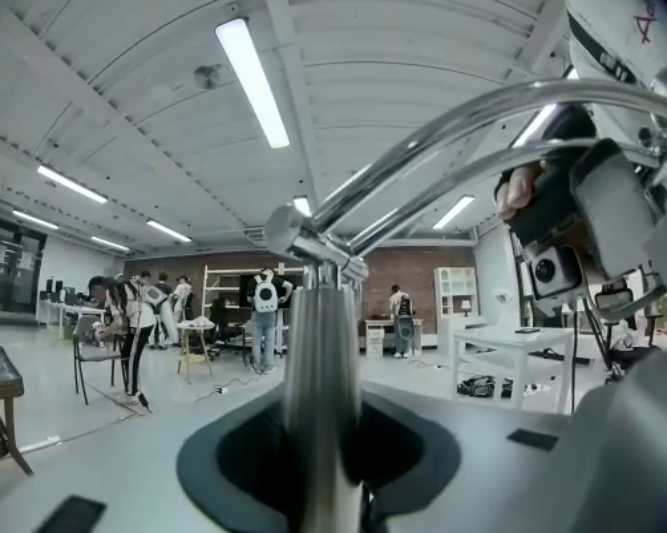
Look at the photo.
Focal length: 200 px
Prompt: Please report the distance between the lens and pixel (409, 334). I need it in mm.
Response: I'd say 3691 mm.

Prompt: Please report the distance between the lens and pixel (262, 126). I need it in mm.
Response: I'd say 1498 mm.

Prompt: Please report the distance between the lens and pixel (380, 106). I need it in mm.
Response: I'd say 1721 mm.

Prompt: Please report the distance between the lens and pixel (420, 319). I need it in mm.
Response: I'd say 4437 mm.

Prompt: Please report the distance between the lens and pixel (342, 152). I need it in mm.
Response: I'd say 2367 mm.

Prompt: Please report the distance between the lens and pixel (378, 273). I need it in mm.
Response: I'd say 4648 mm.

